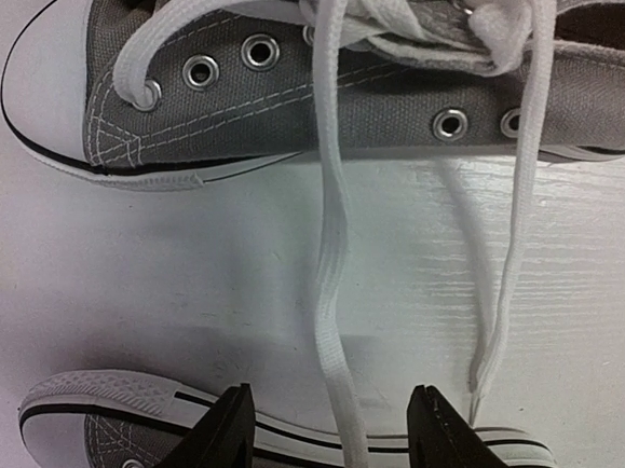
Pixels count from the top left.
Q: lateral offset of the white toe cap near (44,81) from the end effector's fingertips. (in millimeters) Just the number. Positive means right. -92
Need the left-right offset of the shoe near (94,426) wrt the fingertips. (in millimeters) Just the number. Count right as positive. -92
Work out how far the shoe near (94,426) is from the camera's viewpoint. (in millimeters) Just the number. 103
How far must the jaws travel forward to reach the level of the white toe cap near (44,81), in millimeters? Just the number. 32
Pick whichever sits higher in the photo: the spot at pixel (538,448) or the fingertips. the fingertips
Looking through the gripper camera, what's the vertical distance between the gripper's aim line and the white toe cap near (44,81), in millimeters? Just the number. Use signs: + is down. -89
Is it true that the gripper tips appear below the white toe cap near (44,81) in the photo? yes
